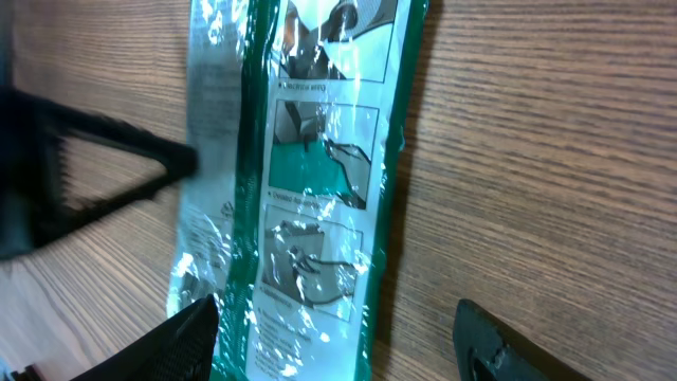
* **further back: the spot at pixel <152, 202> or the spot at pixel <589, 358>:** The spot at pixel <152, 202>.
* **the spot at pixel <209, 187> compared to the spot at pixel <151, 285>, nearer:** The spot at pixel <209, 187>.
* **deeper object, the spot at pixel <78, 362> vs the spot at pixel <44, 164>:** The spot at pixel <78, 362>.
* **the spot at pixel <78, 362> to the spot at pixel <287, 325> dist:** 309 millimeters.
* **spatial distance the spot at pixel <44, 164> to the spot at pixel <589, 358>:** 209 millimeters.
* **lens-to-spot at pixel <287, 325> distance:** 156 millimeters.
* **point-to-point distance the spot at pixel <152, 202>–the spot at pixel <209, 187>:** 83 millimeters.
